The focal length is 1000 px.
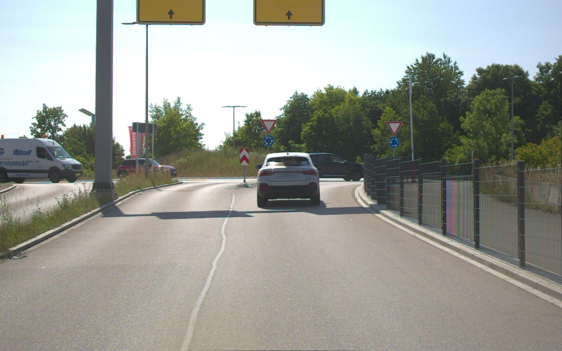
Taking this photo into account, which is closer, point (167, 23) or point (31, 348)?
point (31, 348)

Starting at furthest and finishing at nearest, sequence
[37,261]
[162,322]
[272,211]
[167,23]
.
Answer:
[167,23], [272,211], [37,261], [162,322]

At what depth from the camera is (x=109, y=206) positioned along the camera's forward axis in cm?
2896

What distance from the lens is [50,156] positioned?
5800 centimetres

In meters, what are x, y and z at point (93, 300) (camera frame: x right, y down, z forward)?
(-2.02, 1.39, 10.89)

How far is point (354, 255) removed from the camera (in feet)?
50.3

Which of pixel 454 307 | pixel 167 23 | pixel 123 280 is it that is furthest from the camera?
pixel 167 23

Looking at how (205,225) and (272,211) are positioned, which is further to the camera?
(272,211)

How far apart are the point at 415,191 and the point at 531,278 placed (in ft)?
32.9

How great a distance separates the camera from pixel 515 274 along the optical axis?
1269cm

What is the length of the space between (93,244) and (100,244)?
0.40ft

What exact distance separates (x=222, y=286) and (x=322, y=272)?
1808 mm

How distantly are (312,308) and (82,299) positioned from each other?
2.65 metres

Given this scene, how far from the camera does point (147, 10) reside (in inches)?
1321

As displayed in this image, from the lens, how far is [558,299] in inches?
420

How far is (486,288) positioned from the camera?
37.7 ft

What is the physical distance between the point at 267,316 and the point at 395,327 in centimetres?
130

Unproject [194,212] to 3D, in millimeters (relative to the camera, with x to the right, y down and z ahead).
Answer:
(-2267, 1073, 26903)

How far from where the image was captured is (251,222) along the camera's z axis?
74.6ft

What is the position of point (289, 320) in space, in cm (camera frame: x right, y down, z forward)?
(9, 139, 945)

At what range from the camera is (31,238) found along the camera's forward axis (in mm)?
18372

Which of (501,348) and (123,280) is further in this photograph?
(123,280)

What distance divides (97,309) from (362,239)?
27.8ft
